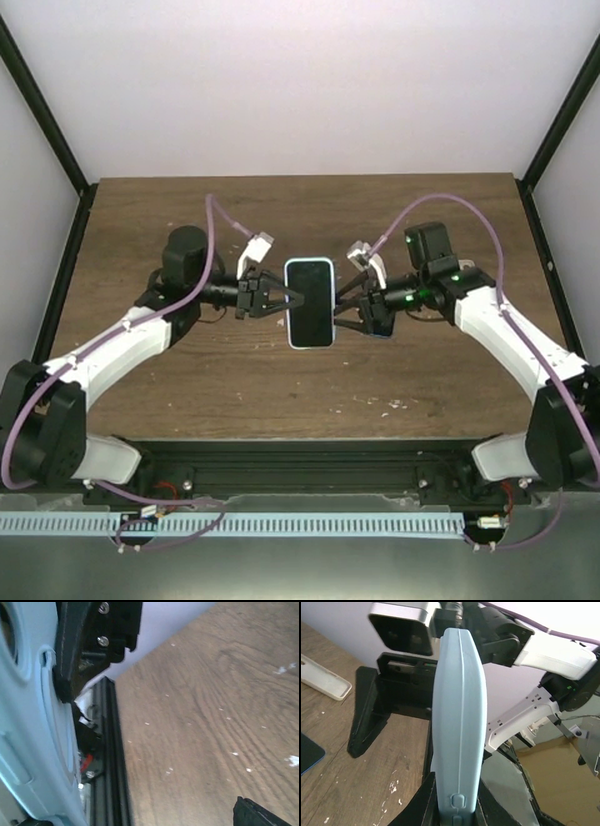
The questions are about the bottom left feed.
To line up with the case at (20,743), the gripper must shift left.
